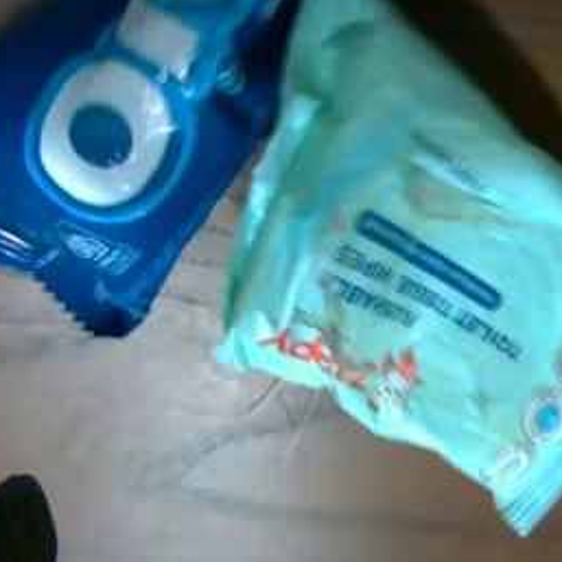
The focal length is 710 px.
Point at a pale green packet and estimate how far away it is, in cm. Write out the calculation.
Location: (451, 289)
Edge pixels: (326, 385), (525, 144)
Span in pixels = √((525 - 326)² + (385 - 144)²) = 313 px
Actual span ≈ 6.3 cm
Depth = focal length × actual span / span in pixels = 710 × 6.3 / 313 = 14.3 cm
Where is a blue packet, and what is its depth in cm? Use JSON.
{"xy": [64, 160], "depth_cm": 11.8}
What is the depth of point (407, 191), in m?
0.133
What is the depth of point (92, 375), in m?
0.175
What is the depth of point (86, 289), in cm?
14.4
